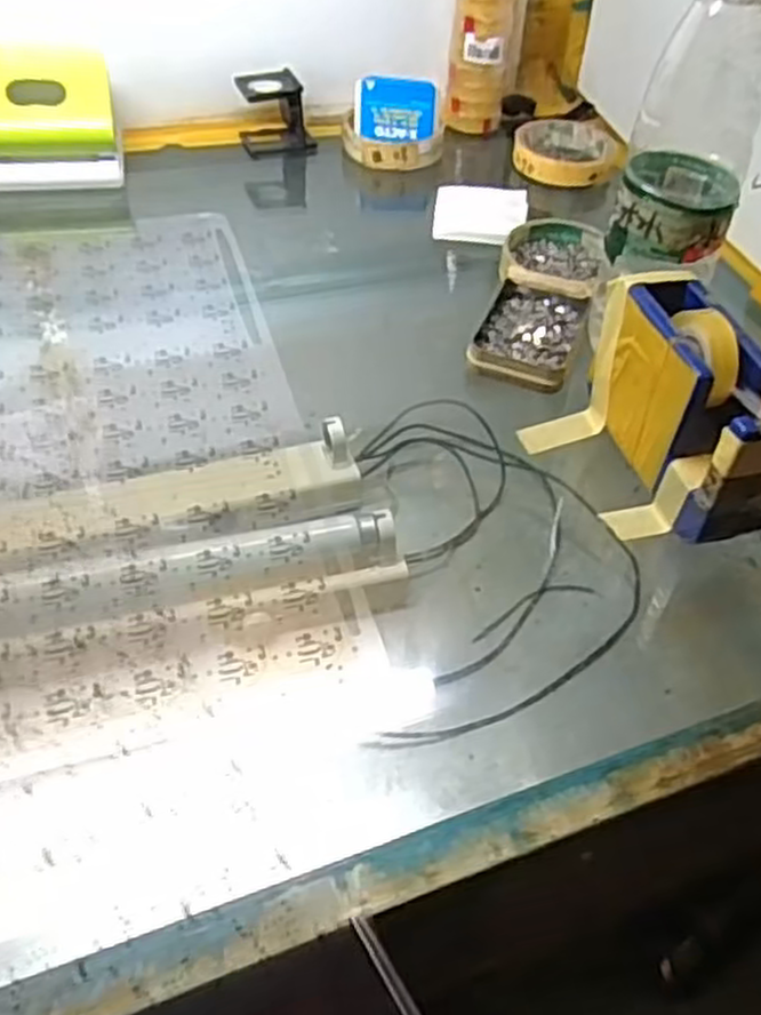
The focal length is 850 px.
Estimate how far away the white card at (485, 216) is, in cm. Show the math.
Edge pixels: (432, 212), (527, 219)
Physical span ≈ 7.2 cm
Span in pixels = √((527 - 432)² + (219 - 212)²) = 95 px
Depth = focal length · physical span / span in pixels = 850 · 7.2 / 95 = 64.4 cm
